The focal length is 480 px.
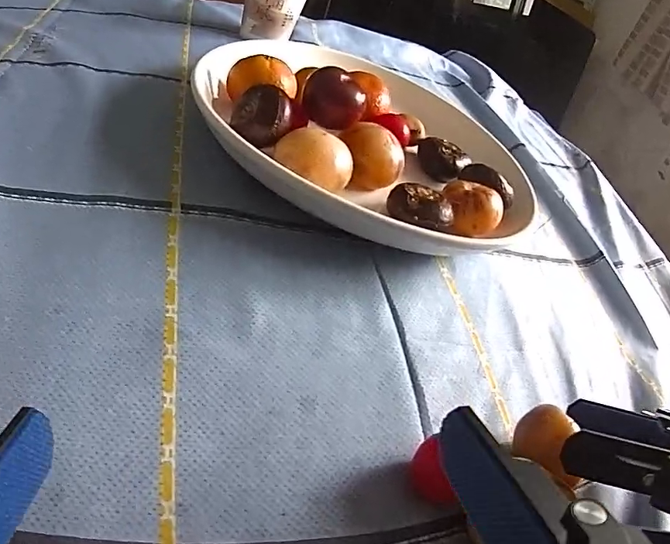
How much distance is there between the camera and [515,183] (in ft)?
1.16

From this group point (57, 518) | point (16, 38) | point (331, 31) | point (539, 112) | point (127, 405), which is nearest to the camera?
point (57, 518)

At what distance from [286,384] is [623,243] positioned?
42.2 cm

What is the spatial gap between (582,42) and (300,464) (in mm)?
1772

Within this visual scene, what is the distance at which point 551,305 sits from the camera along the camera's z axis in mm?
311

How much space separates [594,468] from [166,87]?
357mm

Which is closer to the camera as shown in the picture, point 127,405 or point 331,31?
point 127,405

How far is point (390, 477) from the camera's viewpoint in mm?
175

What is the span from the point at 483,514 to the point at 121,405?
12.5cm

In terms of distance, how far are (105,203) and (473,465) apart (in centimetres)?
20.4

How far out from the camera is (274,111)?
0.26m

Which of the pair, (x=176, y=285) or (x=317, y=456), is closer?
(x=317, y=456)

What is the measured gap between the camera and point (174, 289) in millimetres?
197

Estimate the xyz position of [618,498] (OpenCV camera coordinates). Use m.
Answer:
(0.166, 0.122, 0.211)

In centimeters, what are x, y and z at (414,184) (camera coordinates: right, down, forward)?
(4.8, -5.1, 27.9)

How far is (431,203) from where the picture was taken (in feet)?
0.88

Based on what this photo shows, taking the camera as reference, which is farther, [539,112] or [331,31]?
[539,112]

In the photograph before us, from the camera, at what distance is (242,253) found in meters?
0.23

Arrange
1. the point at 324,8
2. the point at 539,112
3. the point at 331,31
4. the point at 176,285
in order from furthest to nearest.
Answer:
the point at 539,112 → the point at 324,8 → the point at 331,31 → the point at 176,285

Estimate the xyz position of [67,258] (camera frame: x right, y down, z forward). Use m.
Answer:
(-0.116, -0.007, 0.185)

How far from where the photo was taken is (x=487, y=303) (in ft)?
0.92

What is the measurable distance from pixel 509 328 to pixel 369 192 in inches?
4.71

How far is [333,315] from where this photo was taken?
22.3cm
